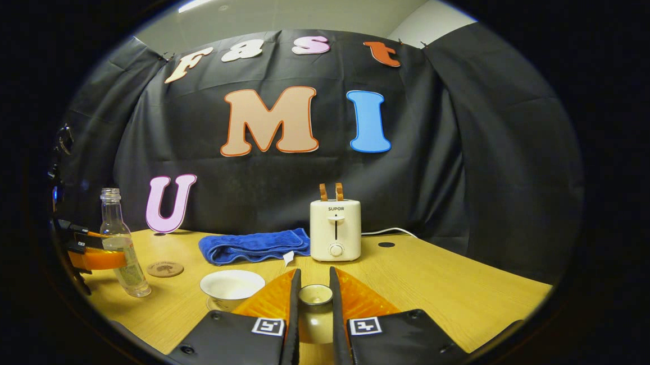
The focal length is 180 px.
Input: How far is the point at (281,235) from me, looking through this camera (millimeters)?
Output: 628 millimetres.
Input: what depth is the point at (276,199) at
(in millimeters)
Output: 697 millimetres.
Input: Work out how far the point at (380,142) is from the camera's viewpoint. (in millimeters)
Output: 709 millimetres.
Input: how far away is the point at (180,208) from the camera in this shot
(in millimeters)
Output: 598 millimetres.
Input: Can you tell how far the point at (328,207) is from the camera (millimeters)?
Output: 443 millimetres.
Input: Order the point at (263,238) and the point at (223,314) by distance to the camera: which is closest?
Output: The point at (223,314).
